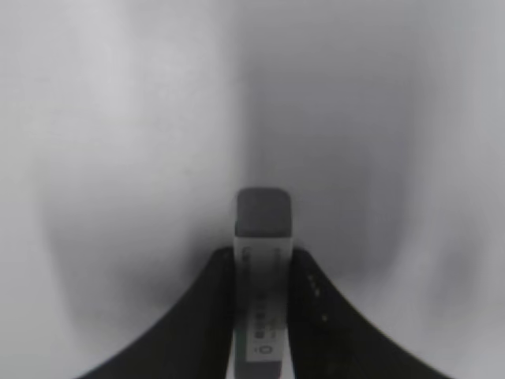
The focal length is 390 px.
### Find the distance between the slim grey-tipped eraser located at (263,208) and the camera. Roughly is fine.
That's 11 centimetres.

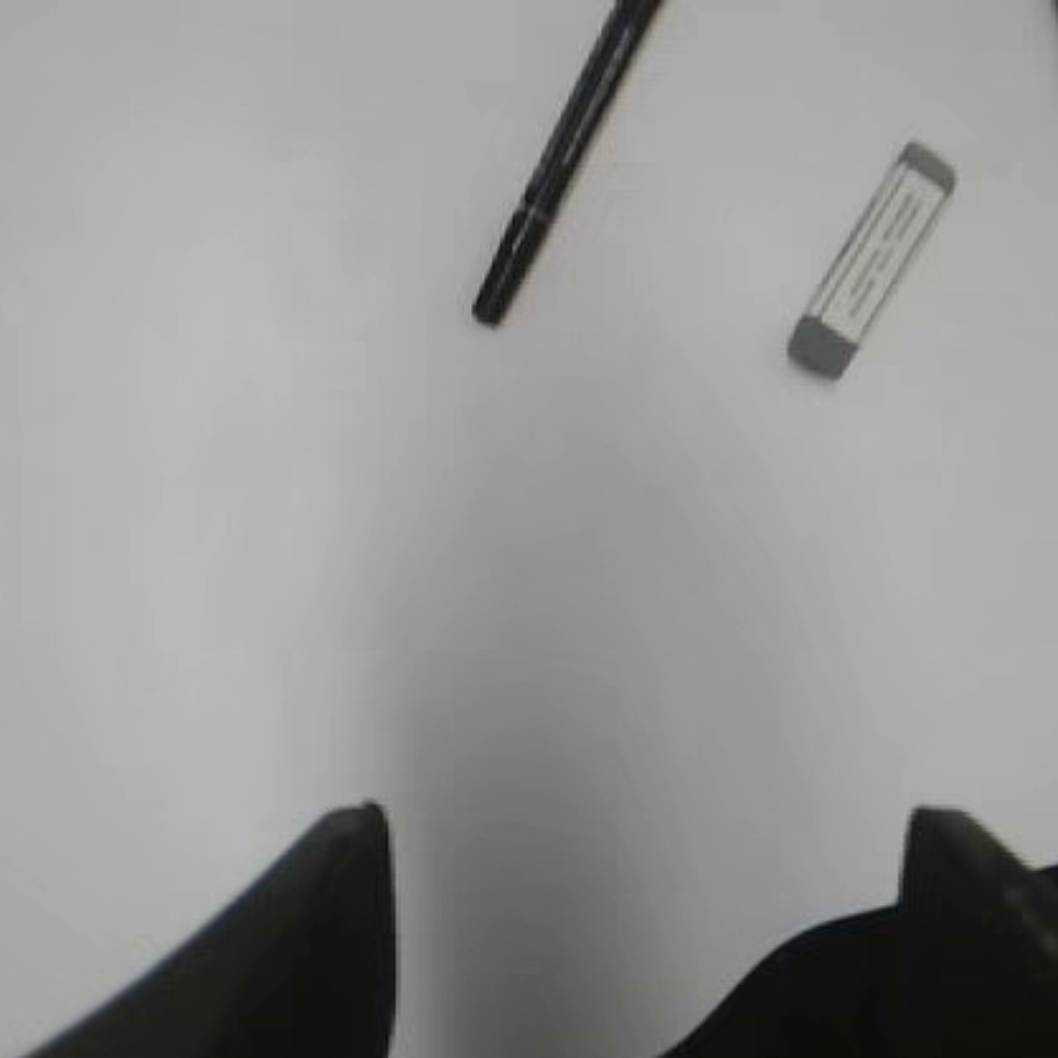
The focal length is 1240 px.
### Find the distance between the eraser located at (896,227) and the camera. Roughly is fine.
That's 31 centimetres.

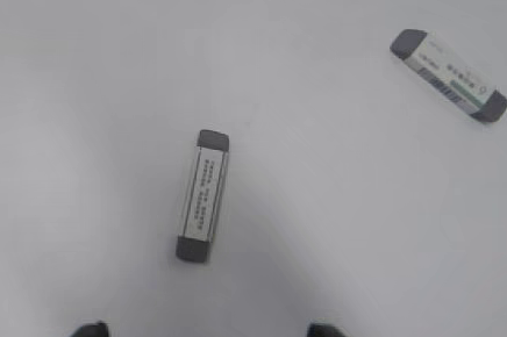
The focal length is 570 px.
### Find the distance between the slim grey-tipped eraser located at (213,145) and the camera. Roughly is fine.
That's 28 centimetres.

